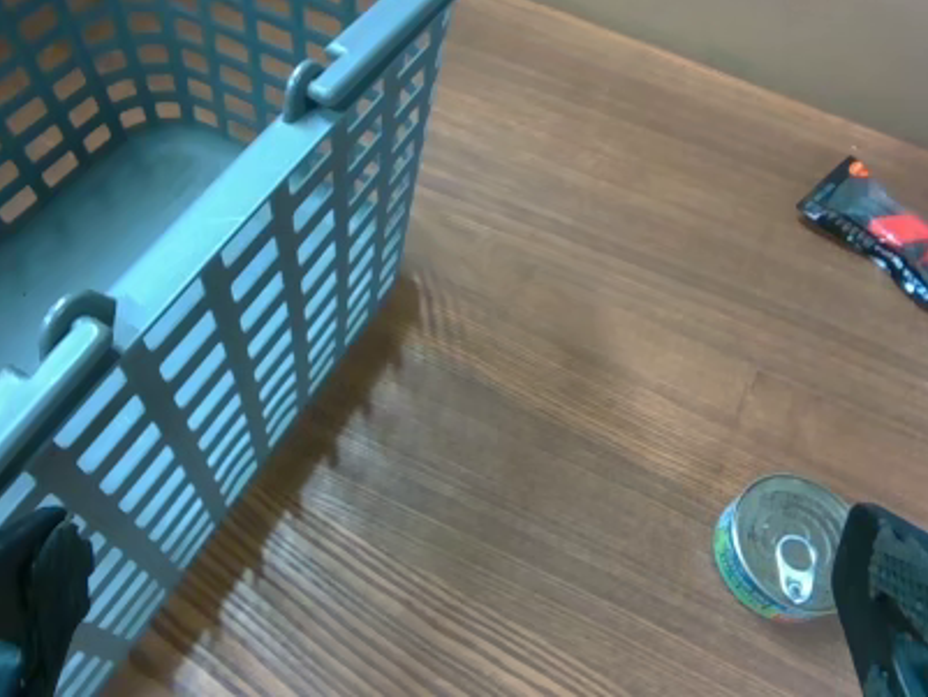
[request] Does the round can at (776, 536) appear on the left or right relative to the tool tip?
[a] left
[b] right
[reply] [b] right
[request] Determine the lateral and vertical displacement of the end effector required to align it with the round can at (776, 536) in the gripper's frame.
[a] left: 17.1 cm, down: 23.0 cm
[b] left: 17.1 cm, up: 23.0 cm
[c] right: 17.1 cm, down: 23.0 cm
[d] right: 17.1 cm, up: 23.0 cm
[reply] [c] right: 17.1 cm, down: 23.0 cm
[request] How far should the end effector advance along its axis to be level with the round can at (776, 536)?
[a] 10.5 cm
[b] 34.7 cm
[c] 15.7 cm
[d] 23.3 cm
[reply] [d] 23.3 cm
